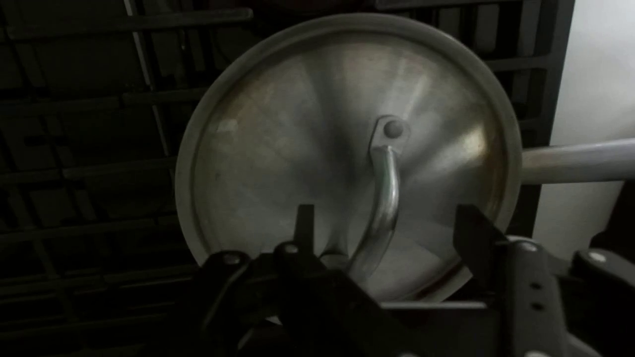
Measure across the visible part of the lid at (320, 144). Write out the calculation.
Actual span ≈ 17.5 cm
Endpoints: (191, 118), (519, 184)
Span in pixels = √((519 - 191)² + (184 - 118)²) = 335 px
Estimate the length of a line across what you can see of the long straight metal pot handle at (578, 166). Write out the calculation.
Actual span ≈ 2.1 cm
Endpoints: (577, 145), (579, 181)
Span in pixels = √((579 - 577)² + (181 - 145)²) = 36 px
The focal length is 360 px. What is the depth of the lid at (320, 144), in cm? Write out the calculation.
Distance = focal length × actual span / span in pixels = 360 × 17.5 / 335 = 18.8 cm
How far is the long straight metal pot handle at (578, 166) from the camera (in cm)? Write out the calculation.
Distance = focal length × actual span / span in pixels = 360 × 2.1 / 36 = 21.0 cm
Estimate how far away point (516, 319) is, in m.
0.080
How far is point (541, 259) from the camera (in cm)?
11.3
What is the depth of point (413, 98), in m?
0.182
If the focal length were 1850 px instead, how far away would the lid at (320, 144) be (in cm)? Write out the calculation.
Distance = focal length × actual span / span in pixels = 1850 × 17.5 / 335 = 96.6 cm
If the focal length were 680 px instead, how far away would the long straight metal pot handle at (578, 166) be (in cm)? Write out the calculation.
Distance = focal length × actual span / span in pixels = 680 × 2.1 / 36 = 39.7 cm
